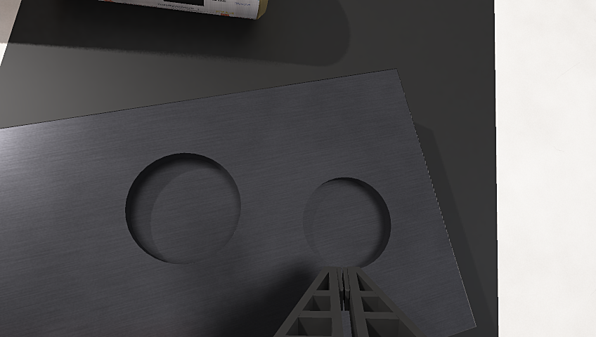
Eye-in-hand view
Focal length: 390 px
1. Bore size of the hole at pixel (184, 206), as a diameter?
5cm
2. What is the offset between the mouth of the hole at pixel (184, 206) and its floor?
1cm
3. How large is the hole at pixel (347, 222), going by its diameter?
4cm
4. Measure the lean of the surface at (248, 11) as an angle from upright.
8 degrees
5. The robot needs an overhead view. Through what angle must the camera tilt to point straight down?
17 degrees
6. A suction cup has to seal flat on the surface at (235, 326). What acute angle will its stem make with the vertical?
0 degrees
